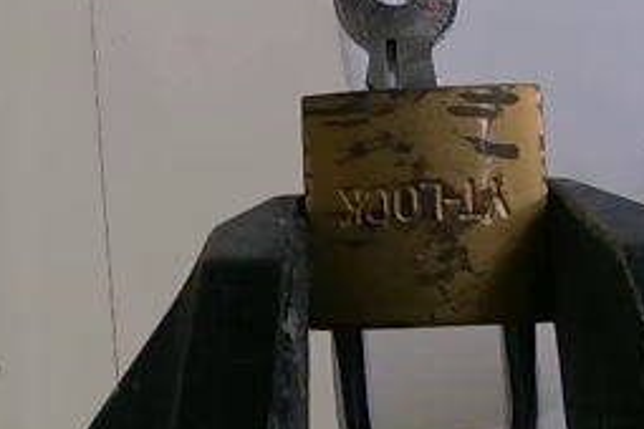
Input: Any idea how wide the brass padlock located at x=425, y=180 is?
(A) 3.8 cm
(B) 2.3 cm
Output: (B)
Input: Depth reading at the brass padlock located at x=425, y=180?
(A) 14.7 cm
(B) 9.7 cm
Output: (B)
